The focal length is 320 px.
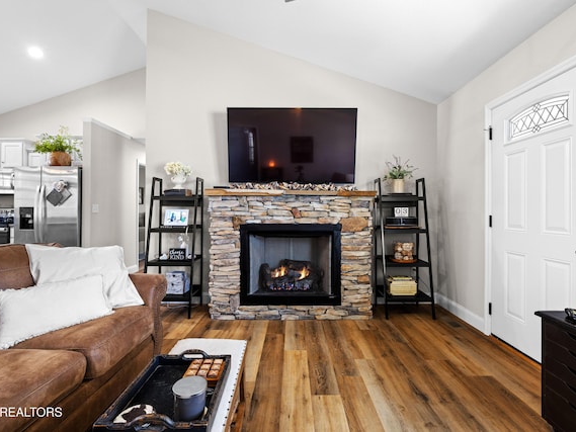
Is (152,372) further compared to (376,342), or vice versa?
(376,342)

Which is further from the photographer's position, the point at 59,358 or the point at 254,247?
the point at 254,247

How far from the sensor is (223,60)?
3.77 metres

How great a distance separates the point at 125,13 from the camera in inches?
156

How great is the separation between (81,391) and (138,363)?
0.50 meters

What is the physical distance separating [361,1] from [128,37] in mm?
3540

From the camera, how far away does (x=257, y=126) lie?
348 cm

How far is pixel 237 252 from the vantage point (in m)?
3.34

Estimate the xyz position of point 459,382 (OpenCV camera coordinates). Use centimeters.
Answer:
(111, 108, 204)

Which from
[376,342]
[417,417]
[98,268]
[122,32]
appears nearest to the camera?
[417,417]

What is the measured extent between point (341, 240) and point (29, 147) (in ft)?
17.2

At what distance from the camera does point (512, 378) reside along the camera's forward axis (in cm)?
208

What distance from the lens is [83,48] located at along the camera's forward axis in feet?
14.8

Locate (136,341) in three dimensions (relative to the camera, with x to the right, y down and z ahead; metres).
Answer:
(-0.88, 0.73, 1.86)

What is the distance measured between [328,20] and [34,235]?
4482 millimetres

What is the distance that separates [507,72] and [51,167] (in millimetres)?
5272

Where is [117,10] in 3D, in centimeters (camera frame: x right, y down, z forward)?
(-208, -252, 394)

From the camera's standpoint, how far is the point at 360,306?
3.29 metres

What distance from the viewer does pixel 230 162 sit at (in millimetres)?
3560

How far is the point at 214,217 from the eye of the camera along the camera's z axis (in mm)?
3357

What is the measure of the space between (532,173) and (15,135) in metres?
7.27

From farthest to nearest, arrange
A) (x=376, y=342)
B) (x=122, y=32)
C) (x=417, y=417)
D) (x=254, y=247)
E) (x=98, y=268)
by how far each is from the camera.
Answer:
(x=122, y=32), (x=254, y=247), (x=376, y=342), (x=98, y=268), (x=417, y=417)
